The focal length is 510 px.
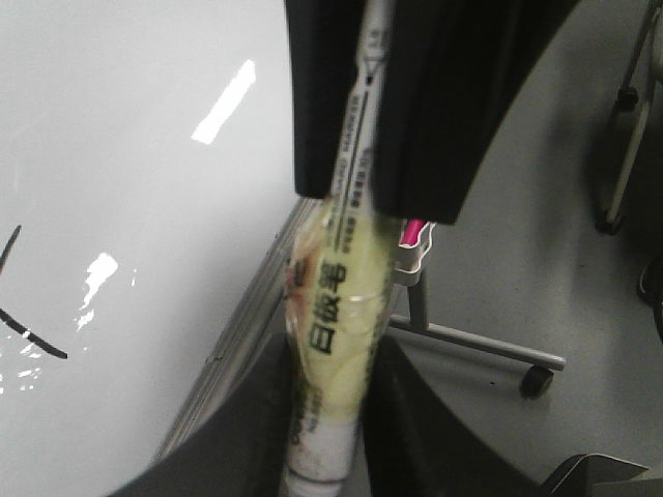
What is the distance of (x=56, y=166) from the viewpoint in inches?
8.98

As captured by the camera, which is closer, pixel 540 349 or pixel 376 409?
pixel 376 409

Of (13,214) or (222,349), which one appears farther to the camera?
(222,349)

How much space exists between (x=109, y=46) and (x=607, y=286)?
3.933ft

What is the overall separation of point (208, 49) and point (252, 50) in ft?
0.094

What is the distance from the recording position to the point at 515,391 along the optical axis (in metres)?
1.062

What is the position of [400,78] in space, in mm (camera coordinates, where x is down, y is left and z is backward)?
(-26, -12, -90)

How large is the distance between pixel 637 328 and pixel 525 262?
0.264 m

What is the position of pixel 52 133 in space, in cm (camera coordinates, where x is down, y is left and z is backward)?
(-4.2, 12.5, -23.0)

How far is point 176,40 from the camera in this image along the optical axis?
0.892 ft

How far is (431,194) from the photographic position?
0.100 meters

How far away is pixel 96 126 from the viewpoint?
0.242m

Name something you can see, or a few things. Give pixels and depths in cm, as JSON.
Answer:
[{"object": "yellowish taped marker barrel", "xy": [339, 299], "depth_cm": 9.7}]

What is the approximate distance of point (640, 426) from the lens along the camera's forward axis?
996 mm

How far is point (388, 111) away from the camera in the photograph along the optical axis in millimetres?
93

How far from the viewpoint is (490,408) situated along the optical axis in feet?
3.442

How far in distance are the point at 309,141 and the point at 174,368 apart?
16.2cm
